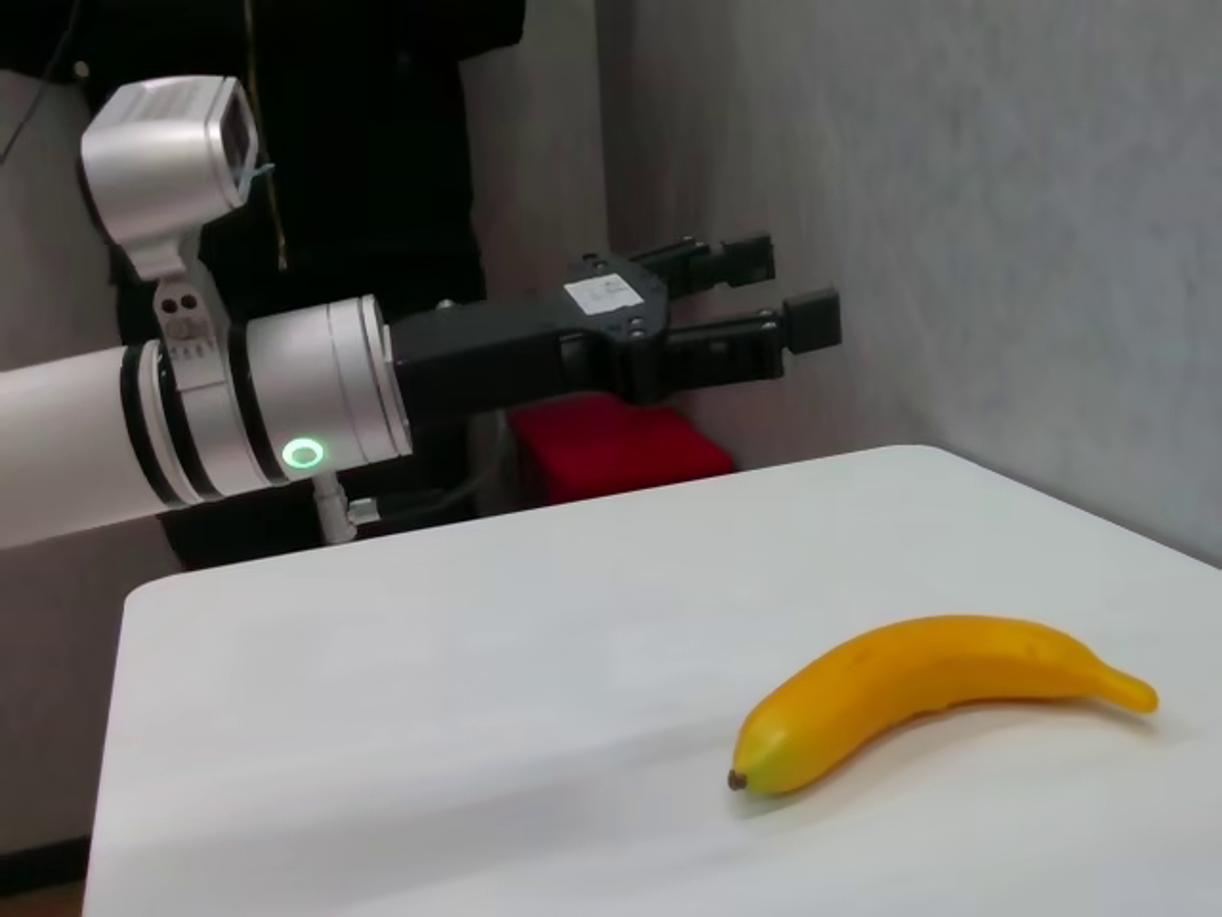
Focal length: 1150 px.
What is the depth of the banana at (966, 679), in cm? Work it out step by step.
True span ~ 16.9 cm
Edge pixels: (741, 729), (1092, 652)
Span in pixels = sqrt((1092 - 741)**2 + (729 - 652)**2) = 359 px
Depth = focal length * true span / span in pixels = 1150 * 16.9 / 359 = 54.1 cm
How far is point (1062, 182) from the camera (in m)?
0.75
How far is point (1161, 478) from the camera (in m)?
0.72
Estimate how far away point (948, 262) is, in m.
0.87
